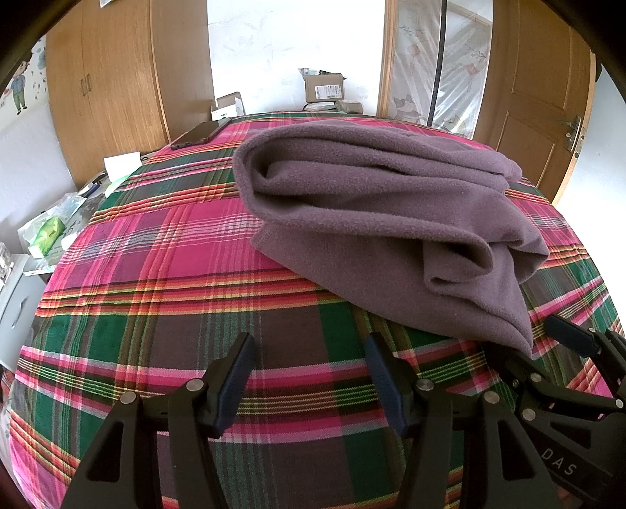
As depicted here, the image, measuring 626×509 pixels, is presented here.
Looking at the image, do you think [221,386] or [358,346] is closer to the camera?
[221,386]

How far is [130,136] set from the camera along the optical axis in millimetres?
705

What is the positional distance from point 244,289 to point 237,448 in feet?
0.308

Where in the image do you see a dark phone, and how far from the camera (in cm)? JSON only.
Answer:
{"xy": [200, 133], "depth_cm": 35.8}

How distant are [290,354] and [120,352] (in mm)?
112

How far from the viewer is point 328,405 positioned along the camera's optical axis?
105 mm

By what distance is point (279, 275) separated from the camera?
0.154m

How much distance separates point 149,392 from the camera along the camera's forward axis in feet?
0.337

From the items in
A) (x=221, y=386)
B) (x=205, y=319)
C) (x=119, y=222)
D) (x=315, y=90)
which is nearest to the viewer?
(x=221, y=386)

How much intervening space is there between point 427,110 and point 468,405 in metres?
1.868

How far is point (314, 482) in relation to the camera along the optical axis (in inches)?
3.11

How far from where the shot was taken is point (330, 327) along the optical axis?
13.2 centimetres

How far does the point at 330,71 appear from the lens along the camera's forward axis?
0.946 metres

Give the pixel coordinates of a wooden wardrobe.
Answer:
(114, 90)

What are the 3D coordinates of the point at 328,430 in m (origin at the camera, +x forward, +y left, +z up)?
(0.097, -0.009, -0.073)

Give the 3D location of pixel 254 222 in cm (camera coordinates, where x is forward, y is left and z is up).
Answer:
(18.5, 4.4, 4.2)

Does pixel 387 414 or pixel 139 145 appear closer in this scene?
pixel 387 414

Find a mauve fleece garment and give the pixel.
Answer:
(384,219)

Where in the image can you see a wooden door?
[548, 105]

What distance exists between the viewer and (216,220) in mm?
189

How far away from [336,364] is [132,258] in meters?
0.180

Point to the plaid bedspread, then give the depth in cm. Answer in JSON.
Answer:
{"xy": [164, 274], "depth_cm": 15.3}
